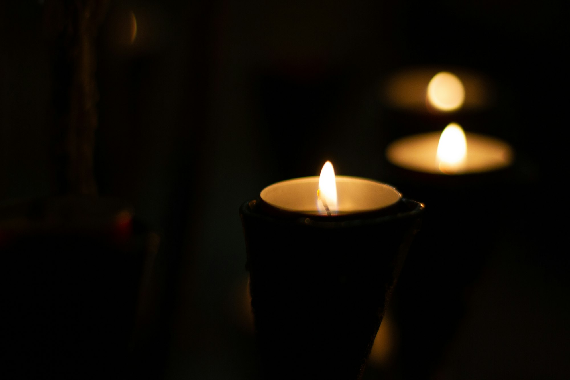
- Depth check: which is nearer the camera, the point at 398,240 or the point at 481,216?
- The point at 398,240
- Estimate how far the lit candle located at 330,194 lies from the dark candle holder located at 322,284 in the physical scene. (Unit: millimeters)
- About 32 millimeters
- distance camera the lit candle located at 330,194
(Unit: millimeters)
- About 198 millimeters
